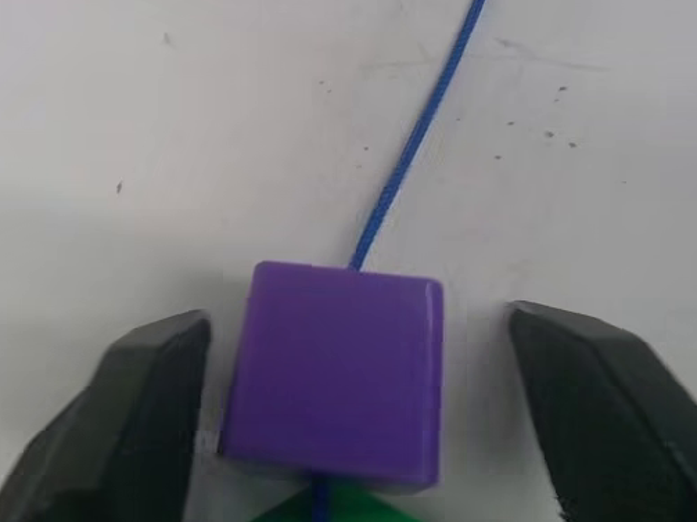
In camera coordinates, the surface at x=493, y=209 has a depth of 4.4in.
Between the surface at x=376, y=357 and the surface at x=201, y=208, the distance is 2.1in.
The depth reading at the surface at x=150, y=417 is 2.6in.
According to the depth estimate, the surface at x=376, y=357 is 3.1in from the camera.
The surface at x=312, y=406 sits 2.9in from the camera.
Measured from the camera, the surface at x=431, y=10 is 4.9in away.
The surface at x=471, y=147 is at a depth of 4.5in.
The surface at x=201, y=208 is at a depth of 4.3in.
